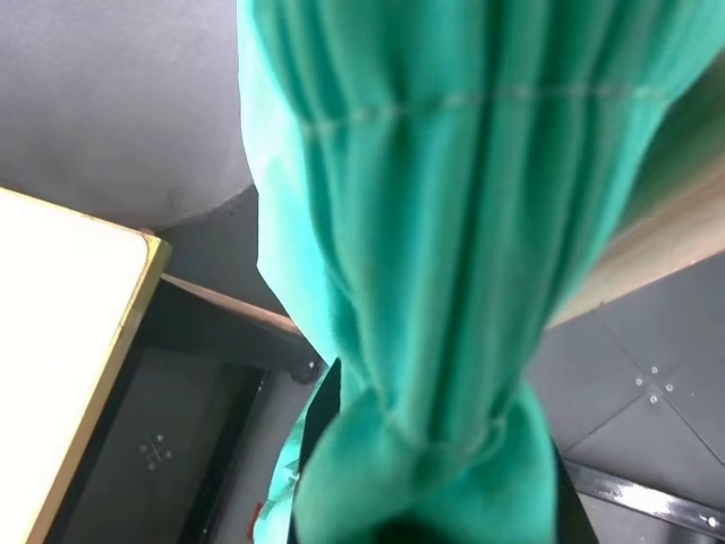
I need to know if the surface at <511, 302> is closer than 4 centimetres to the camera. Answer yes or no.
Answer:
no
Does the surface at <76, 464> fall at a range of less than 10 centimetres from the camera? Answer yes or no.
Answer:
no
The surface at <37, 254> is how far from the camera, in cm?
Answer:
roughly 27.2 centimetres
The surface at <143, 232>: less than 60 centimetres from camera? Answer yes or no.
Answer:
yes
If you stretched a string from the surface at <44, 237> straight to the surface at <511, 302>, how long would it be, in cm?
Answer:
roughly 30.5 centimetres
Checking: how far is the surface at <44, 237> from my camera right now, in cm?
Answer:
roughly 27.5 centimetres
